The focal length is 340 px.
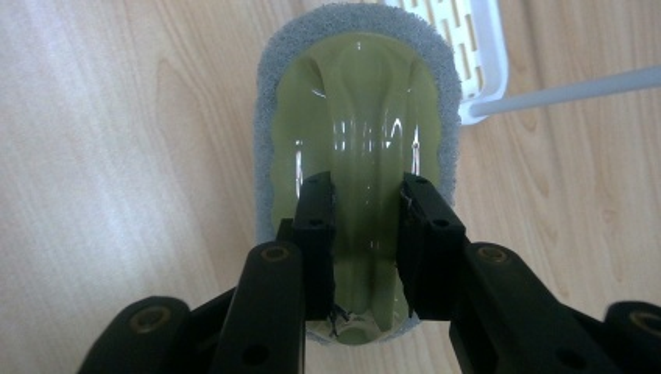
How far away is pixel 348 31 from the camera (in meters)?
0.110

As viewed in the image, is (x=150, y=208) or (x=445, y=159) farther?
(x=150, y=208)

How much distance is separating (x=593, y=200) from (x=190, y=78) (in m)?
0.305

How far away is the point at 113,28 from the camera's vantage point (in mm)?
163

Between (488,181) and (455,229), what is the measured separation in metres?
0.183

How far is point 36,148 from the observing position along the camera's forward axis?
158 mm

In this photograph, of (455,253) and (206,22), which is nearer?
(455,253)

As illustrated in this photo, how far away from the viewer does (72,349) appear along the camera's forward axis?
16.8 cm

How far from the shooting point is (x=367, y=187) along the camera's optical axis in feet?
0.312

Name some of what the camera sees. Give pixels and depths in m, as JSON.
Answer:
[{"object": "scrubber", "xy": [359, 100], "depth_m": 0.094}, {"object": "white slotted rack", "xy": [482, 47], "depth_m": 0.212}]

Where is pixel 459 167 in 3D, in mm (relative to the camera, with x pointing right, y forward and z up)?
(87, 228, 13)

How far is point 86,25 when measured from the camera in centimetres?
16.0

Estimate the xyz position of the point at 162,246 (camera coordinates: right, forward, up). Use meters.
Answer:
(-0.088, 0.177, -0.032)

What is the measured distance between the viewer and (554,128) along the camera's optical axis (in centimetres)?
25.1

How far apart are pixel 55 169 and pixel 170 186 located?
0.051 metres

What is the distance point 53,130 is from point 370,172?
15.8cm

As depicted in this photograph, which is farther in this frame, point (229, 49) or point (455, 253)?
point (229, 49)

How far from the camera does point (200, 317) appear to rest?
0.211ft
